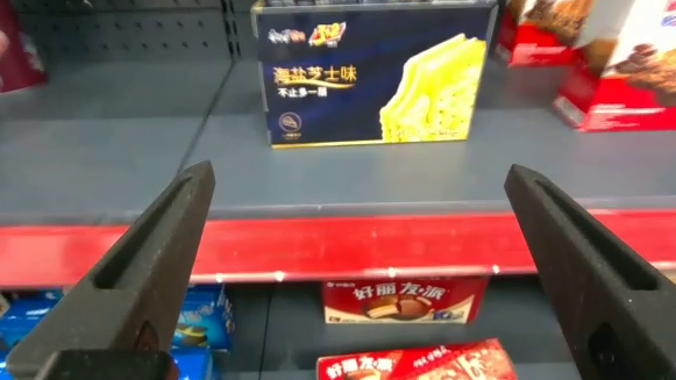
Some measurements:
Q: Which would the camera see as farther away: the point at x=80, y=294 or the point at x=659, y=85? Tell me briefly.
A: The more distant is the point at x=659, y=85.
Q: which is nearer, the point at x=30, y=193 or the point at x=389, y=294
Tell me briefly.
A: The point at x=30, y=193 sits closer.
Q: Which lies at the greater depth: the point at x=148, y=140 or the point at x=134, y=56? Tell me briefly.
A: The point at x=134, y=56, I'd say.
